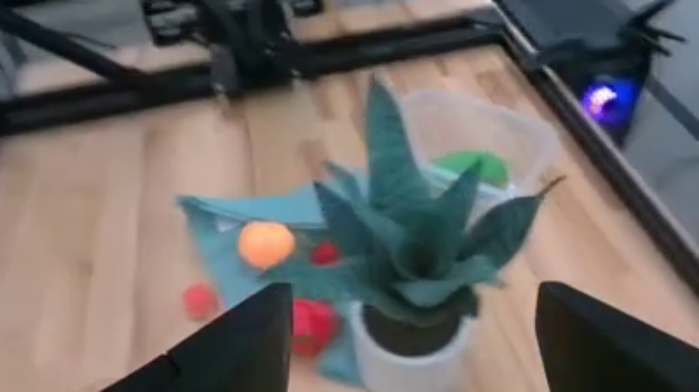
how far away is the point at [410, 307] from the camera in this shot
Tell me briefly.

In camera coordinates, the point at [410, 307] has a depth of 37.0 cm.

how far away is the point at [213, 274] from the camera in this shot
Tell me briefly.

In camera coordinates, the point at [213, 274] has a depth of 58.8 cm.

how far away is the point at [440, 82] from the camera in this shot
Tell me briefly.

In camera coordinates, the point at [440, 82] has a depth of 79.1 cm.

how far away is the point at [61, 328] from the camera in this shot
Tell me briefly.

In camera coordinates, the point at [61, 328] has a depth of 56.2 cm.

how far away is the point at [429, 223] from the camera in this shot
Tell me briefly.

In camera coordinates, the point at [429, 223] has a depth of 37.4 cm.

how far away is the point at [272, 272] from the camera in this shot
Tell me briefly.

In camera coordinates, the point at [272, 272] has a depth of 57.2 cm.

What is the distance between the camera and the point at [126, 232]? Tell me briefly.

The camera is separated from the point at [126, 232] by 64.6 cm.

